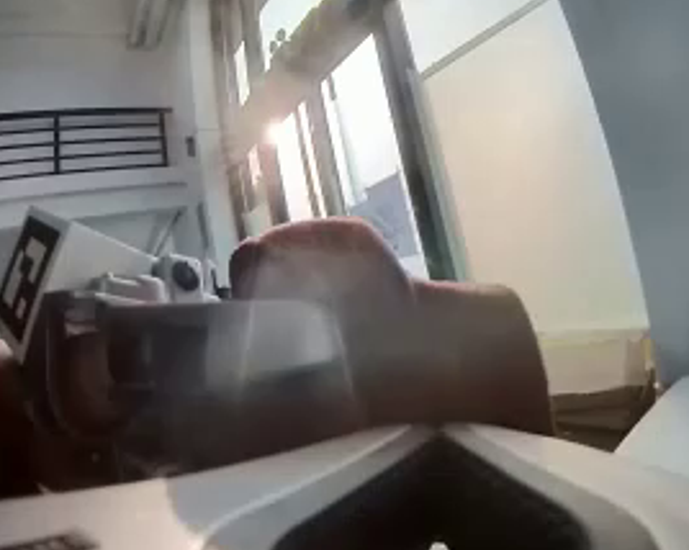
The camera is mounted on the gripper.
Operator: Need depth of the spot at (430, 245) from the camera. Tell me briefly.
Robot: 1.7 metres or so.
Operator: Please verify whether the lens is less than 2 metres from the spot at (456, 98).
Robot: Yes.
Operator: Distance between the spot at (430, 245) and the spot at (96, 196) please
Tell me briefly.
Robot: approx 3.7 metres
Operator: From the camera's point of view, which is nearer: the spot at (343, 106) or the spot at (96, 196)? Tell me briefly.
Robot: The spot at (343, 106) is closest.
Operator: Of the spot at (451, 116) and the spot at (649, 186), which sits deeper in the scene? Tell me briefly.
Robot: The spot at (451, 116) sits farther back.
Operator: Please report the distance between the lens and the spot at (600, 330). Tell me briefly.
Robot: The camera is 1.1 metres from the spot at (600, 330).
